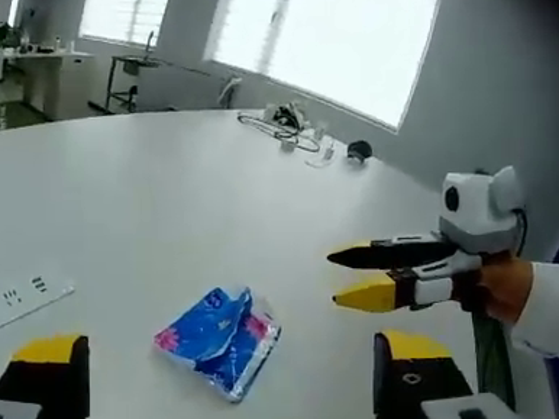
Input: depth of the blue patterned packet at (219, 339)
A) 548mm
B) 165mm
C) 300mm
D) 90mm
Output: C
Input: depth of the white table at (136, 208)
A) 258mm
B) 488mm
C) 136mm
D) 72mm
Output: B
Input: depth of point (462, 147)
A) 1021mm
B) 340mm
C) 1769mm
D) 590mm
Output: C
Input: depth of point (216, 235)
A) 506mm
B) 271mm
Output: A
